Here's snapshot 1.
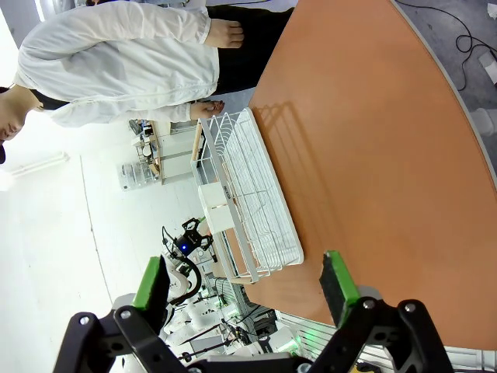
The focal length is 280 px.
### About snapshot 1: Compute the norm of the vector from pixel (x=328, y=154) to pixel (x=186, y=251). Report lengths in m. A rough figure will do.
0.75

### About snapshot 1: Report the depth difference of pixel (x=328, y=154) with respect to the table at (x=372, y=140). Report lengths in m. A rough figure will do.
0.11

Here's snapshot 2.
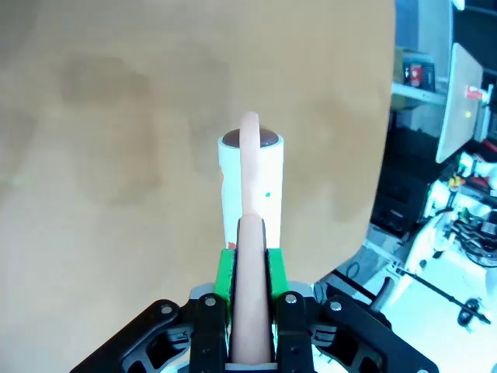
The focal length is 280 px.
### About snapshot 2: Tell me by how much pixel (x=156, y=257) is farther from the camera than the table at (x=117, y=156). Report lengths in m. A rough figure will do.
0.07

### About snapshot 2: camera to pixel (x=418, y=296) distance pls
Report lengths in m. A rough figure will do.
2.48

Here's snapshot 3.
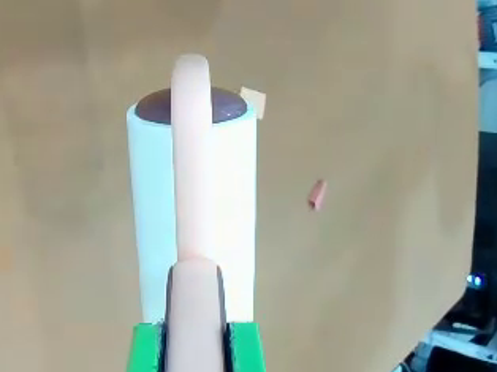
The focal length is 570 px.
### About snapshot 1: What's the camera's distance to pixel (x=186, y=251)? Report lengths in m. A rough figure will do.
1.06

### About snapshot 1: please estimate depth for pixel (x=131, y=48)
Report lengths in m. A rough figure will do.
0.64

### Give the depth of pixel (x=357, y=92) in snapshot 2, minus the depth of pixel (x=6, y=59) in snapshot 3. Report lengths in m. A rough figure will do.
0.15

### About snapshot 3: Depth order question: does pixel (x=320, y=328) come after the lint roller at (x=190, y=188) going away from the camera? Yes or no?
Yes

